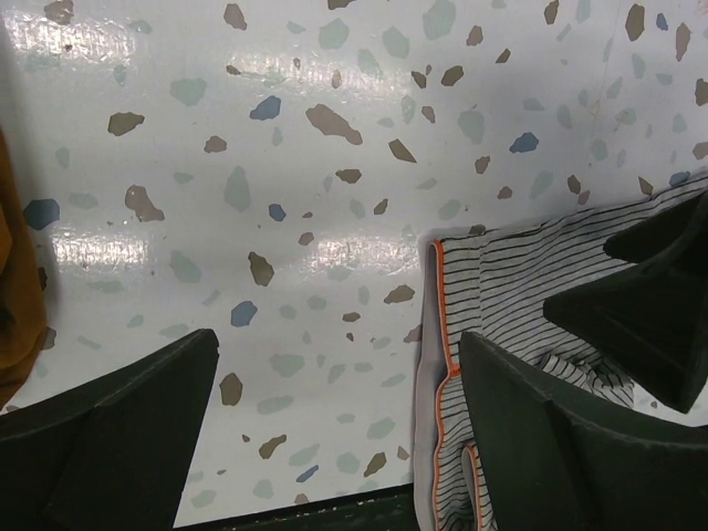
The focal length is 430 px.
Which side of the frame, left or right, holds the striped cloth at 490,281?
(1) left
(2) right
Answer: 2
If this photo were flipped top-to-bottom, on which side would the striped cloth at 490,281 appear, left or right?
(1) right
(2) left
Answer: 1
